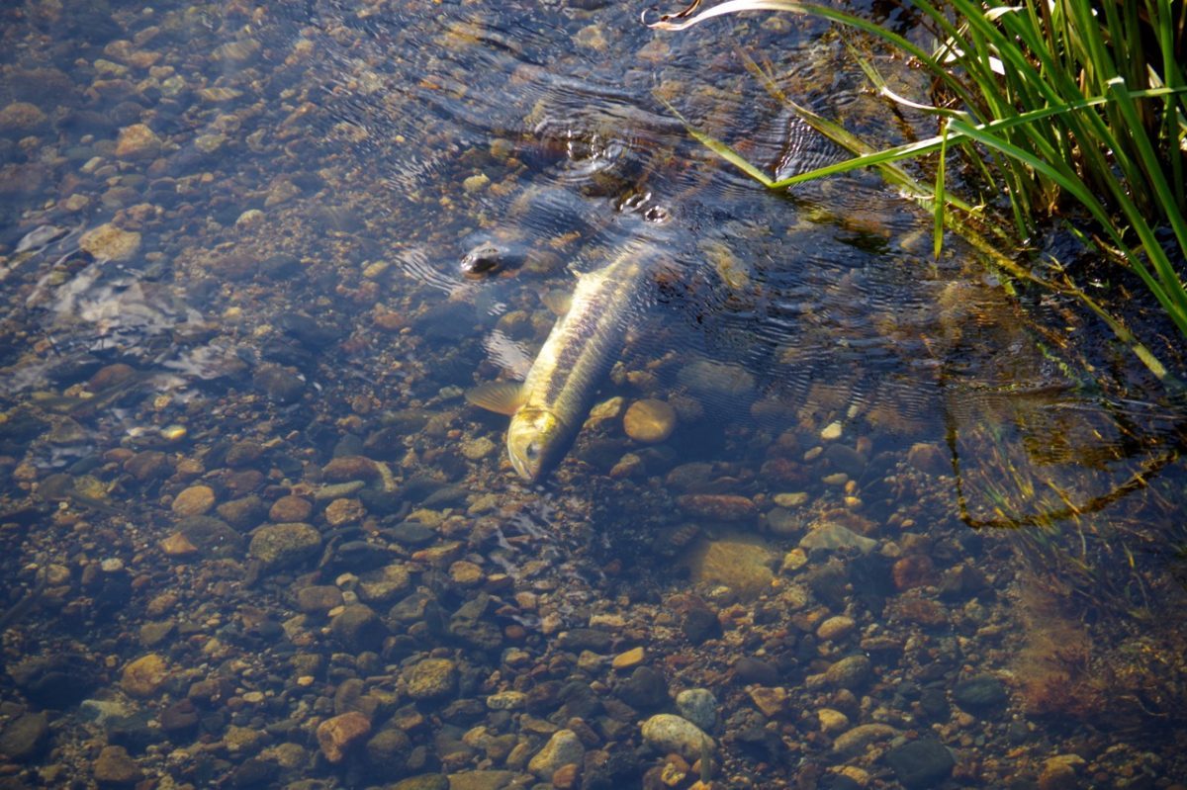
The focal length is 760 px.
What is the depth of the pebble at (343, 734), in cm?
379.9
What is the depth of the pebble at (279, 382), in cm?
484.0
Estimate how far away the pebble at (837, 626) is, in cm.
395.1
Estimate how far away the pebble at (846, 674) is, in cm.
380.9
